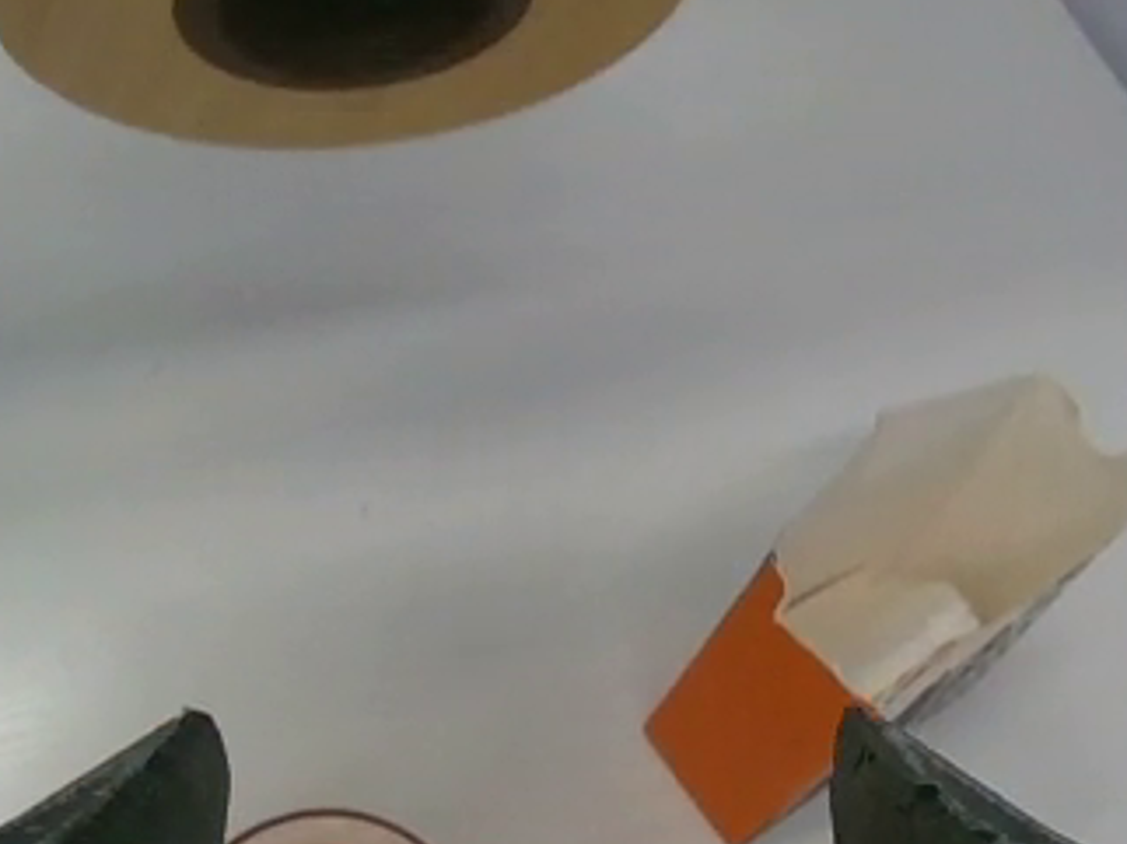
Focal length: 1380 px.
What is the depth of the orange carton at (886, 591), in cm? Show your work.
True size: about 18.3 cm
Endpoints: (690, 793), (1073, 400)
Size in pixels = sqrt((1073 - 690)^2 + (793 - 400)^2) = 549 px
Distance from the camera = focal length * true size / size in pixels = 1380 * 18.3 / 549 = 46.0 cm
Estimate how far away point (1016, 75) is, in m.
0.727
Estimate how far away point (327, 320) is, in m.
0.551
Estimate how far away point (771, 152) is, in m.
0.656
